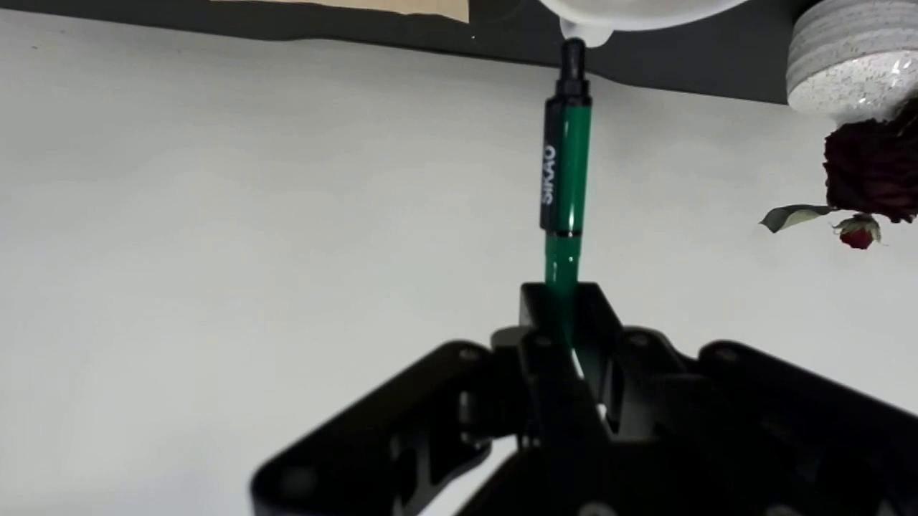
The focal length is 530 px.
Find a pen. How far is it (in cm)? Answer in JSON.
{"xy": [566, 168], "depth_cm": 14.6}
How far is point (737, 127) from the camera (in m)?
0.52
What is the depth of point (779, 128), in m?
0.53
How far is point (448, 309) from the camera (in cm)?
50.8
